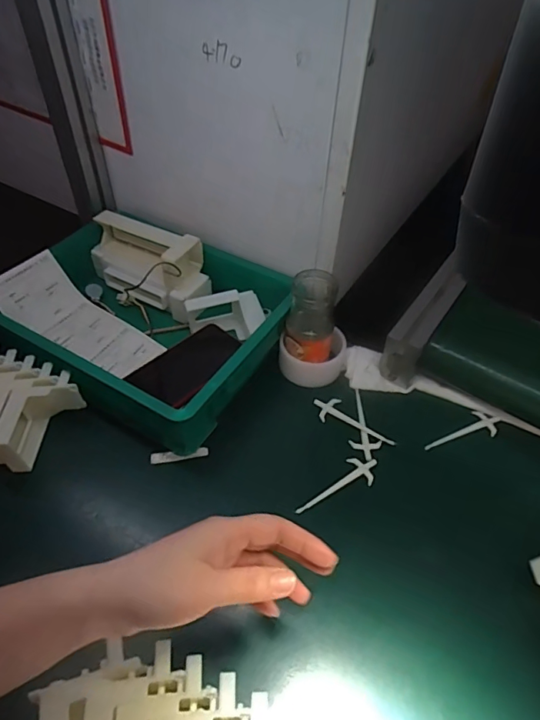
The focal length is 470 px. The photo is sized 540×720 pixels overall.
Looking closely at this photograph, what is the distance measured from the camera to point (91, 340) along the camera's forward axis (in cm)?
61.9

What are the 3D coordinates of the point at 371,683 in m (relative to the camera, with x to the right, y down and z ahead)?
(0.083, 0.264, 0.388)

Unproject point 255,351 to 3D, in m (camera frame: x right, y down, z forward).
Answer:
(-0.017, -0.010, 0.550)

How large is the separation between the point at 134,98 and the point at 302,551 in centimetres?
57.0

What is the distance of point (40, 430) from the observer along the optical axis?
0.546m

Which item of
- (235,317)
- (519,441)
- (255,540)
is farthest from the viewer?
(235,317)

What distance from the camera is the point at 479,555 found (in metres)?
0.481

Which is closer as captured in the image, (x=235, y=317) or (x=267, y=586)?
(x=267, y=586)

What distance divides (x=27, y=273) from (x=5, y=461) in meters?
0.259

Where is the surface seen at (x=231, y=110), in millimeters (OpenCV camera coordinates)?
(-44, -280, 532)

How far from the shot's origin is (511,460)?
537 millimetres

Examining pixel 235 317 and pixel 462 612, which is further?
pixel 235 317

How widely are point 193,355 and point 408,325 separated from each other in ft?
1.024

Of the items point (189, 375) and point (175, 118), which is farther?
point (189, 375)

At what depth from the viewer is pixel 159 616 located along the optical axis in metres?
0.281

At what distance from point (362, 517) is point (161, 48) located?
56.1cm

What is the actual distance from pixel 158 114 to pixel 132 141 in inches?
2.60

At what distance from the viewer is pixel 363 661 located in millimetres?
403

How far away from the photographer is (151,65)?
55.7cm

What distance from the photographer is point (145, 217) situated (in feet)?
2.396

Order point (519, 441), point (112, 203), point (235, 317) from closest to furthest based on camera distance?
point (519, 441), point (235, 317), point (112, 203)

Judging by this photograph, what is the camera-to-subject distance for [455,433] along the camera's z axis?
1.833 ft

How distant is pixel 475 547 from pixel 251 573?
11.97 inches
